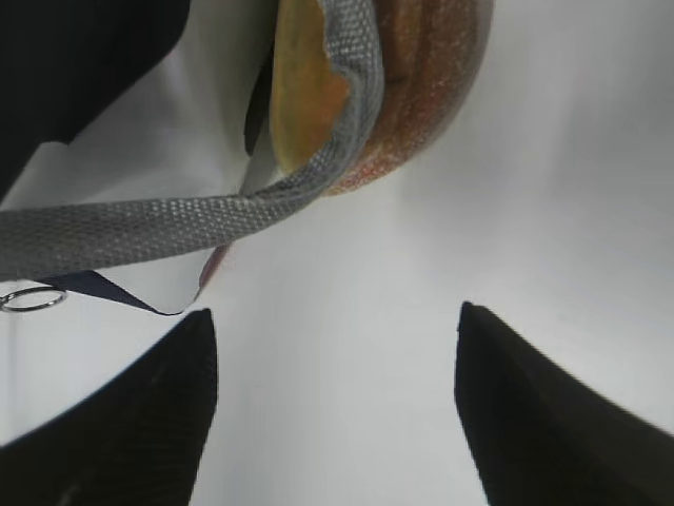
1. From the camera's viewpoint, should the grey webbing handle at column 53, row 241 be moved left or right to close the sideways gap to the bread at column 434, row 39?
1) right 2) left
1
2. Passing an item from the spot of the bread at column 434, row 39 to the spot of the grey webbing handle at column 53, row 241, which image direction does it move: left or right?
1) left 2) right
1
